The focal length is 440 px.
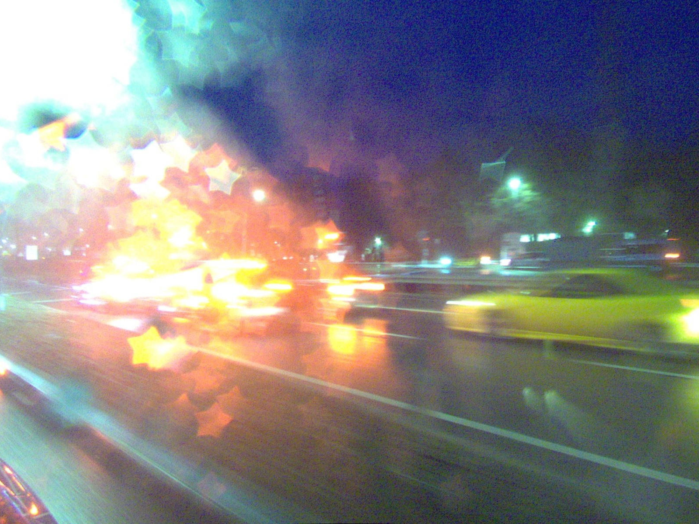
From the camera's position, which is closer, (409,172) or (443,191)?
(443,191)

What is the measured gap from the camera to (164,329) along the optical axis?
992 cm

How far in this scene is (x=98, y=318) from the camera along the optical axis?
12.1 metres

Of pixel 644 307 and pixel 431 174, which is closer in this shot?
pixel 644 307

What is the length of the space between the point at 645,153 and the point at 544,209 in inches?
400

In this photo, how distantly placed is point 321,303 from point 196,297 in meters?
3.26

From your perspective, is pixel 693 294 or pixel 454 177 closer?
pixel 693 294

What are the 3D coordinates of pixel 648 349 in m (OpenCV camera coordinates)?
(4.29, 1.22, 6.22)

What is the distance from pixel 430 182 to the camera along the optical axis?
52.8m

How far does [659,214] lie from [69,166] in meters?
29.5

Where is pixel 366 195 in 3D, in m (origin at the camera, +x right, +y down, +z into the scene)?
(2.66, -9.84, 66.00)

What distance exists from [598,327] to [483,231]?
5133 centimetres

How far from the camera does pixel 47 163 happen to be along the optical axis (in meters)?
20.2

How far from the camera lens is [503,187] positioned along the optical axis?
52.1m

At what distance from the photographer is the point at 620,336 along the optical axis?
647 cm

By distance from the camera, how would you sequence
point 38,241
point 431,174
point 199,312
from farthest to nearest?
point 38,241, point 431,174, point 199,312

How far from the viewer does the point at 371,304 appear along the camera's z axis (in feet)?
39.0

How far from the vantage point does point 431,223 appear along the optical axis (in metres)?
51.9

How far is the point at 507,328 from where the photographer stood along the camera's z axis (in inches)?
300

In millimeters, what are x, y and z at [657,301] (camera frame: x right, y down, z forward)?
(4381, 539, 6176)

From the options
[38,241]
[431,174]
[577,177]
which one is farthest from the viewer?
[38,241]

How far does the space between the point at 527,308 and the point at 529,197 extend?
45.3 meters

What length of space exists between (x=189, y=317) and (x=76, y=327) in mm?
2367
